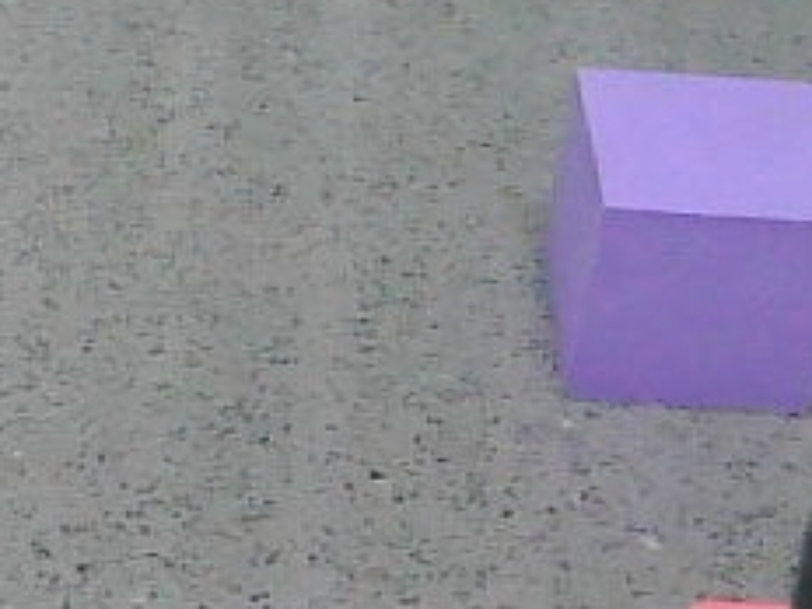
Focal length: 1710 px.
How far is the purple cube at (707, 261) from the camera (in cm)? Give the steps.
True size ≈ 8.1 cm
Edge pixels: (699, 402), (719, 77)
Size in pixels = sqrt((719 - 699)^2 + (402 - 77)^2) = 326 px
Depth = focal length * true size / size in pixels = 1710 * 8.1 / 326 = 42.5 cm
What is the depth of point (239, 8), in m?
0.566
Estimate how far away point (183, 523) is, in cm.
38.5
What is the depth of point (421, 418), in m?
0.416
